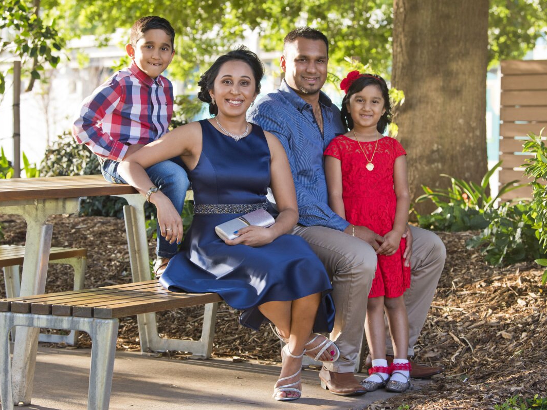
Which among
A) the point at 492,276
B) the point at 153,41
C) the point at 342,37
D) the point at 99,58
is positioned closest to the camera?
the point at 153,41

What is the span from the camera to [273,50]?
1629 cm

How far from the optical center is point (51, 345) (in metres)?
4.96

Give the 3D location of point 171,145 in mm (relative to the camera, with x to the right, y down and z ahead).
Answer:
(-475, -279, 3742)

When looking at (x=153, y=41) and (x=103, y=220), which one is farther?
(x=103, y=220)

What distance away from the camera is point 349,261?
3794 mm

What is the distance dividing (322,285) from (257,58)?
1214 mm

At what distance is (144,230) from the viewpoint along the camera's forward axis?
4543mm

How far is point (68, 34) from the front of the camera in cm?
1588

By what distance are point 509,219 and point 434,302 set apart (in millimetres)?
1006

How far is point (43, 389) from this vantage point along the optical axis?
3.91 meters

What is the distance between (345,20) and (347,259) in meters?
12.4

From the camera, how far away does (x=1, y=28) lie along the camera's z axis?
284 inches

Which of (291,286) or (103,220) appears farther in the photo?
(103,220)

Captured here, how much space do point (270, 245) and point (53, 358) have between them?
5.61 ft

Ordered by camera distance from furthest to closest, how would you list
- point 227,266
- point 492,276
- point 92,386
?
point 492,276 → point 227,266 → point 92,386

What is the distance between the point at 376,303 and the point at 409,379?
1.34 feet

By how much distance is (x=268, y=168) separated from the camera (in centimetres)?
386

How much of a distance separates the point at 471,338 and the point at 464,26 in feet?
13.7

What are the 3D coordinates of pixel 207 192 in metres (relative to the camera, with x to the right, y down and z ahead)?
(-0.31, -0.06, 3.78)

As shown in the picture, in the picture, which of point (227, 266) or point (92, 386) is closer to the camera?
point (92, 386)

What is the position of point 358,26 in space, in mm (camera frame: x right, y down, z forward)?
(1491, -3122, 13976)

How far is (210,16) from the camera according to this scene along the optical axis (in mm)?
12071
